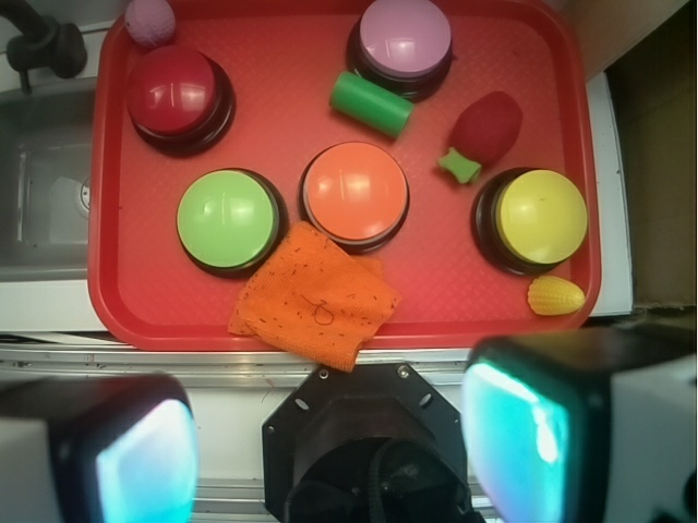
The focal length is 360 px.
- Locate the pink button and estimate the distance from the camera (centimetres). (Use "unknown" if it's out of view.)
- (404, 35), 26 centimetres
- What is the distance between the camera and the surface at (325, 387)? (in centimetres) No need to be exact. Reply in plain English.
- I'd estimate 28 centimetres.
- Distance of the pink ball from the lens? (in centimetres) No need to be exact. Reply in plain English. (Use "unknown" if it's out of view.)
- About 28 centimetres from the camera.
- Where in the image can you see a red tray? (Use "unknown" if it's out of view.)
- (285, 108)
- is the surface at (337, 166) further away than 10 centimetres from cam
Yes or no?
- yes
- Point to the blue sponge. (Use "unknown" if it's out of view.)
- unknown
- Give me the range from the camera to the red button at (171, 90). (in centimetres) No need to be exact. Reply in plain English. (Use "unknown" if it's out of view.)
- It's about 27 centimetres away.
